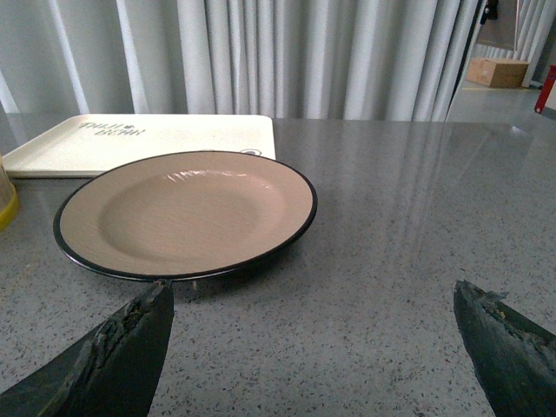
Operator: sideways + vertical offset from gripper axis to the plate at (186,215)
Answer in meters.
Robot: To line the gripper up with the plate at (186,215) in its own frame, it should move 0.100 meters to the left and 0.104 meters down.
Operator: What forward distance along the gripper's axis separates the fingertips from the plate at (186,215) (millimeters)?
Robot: Roughly 220 millimeters ahead of the tips.
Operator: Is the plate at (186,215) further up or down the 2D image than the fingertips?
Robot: The plate at (186,215) is further up in the 2D image.
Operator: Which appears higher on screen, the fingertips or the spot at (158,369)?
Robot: In the picture, the fingertips appear higher than the spot at (158,369).
